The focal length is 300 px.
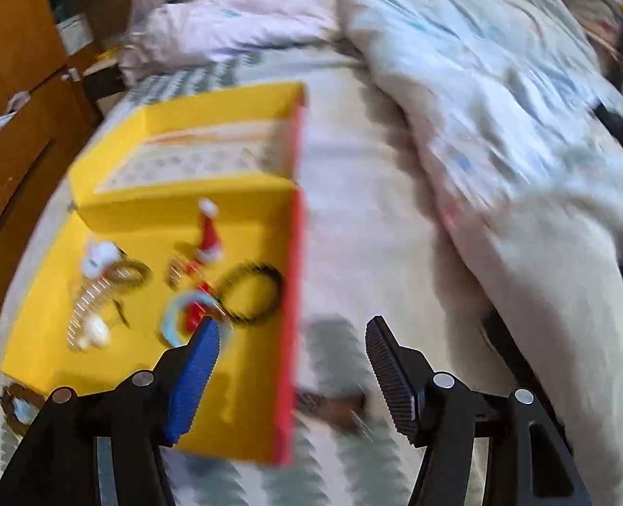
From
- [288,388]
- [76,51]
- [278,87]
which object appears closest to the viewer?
[288,388]

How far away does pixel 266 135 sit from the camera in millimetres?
400

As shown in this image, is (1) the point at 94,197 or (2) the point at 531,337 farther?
(1) the point at 94,197

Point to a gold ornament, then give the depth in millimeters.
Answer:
(175, 271), 298 millimeters

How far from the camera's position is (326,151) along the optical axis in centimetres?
39.4

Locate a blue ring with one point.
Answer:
[173, 322]

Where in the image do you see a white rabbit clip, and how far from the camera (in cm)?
(100, 257), 27.7 cm

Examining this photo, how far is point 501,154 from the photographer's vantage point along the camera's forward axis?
0.29m

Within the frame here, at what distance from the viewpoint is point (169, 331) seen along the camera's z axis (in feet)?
0.77

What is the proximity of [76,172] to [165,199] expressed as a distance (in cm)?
17.0

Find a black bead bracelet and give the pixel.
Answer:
(254, 296)

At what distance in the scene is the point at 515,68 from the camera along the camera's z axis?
1.626ft

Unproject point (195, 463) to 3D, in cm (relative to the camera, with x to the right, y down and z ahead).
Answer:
(-9.3, 17.7, 18.8)

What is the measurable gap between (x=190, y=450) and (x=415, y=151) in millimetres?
444

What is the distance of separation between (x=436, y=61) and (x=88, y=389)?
76.0 centimetres

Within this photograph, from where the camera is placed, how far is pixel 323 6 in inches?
26.32

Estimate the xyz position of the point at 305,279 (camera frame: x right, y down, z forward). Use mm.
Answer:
(-6, 26, 293)

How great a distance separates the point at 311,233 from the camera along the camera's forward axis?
32.6cm

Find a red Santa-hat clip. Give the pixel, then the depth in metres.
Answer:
(209, 237), 0.281 metres

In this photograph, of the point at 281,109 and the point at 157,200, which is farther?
the point at 281,109

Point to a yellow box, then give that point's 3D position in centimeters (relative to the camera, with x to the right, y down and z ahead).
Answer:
[56,322], at (-32.2, 9.2, 26.6)

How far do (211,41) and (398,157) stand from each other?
0.61 meters

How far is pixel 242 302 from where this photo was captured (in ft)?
0.90
